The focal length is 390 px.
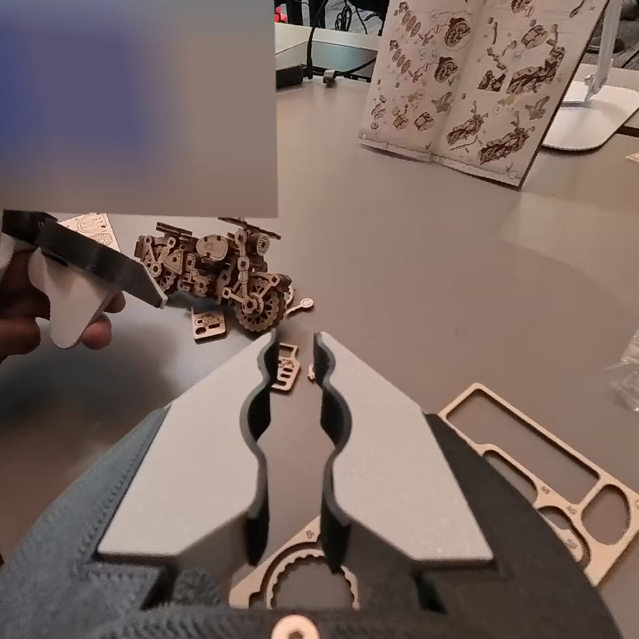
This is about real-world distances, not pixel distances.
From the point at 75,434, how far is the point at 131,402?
0.112 feet

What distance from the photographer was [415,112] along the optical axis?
0.401m

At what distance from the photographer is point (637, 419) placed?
0.203 m

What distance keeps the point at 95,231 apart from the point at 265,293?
208mm

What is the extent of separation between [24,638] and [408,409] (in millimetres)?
81

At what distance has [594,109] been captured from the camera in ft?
1.500

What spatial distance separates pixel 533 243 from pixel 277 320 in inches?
7.95

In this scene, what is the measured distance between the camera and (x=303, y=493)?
182 millimetres

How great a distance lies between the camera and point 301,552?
0.160 meters

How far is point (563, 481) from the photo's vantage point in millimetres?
181

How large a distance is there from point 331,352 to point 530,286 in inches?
8.38

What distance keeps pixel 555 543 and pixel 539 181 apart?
1.233 feet

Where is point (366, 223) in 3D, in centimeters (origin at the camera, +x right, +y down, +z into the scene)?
(3.7, -7.7, 34.4)

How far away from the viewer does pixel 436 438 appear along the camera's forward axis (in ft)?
0.280

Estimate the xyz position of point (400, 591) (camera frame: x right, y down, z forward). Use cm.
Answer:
(1.2, 4.1, 5.4)

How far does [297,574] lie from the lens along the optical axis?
0.156m

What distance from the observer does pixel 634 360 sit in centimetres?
22.6

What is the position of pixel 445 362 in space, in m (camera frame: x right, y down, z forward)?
(0.074, 0.027, 0.235)
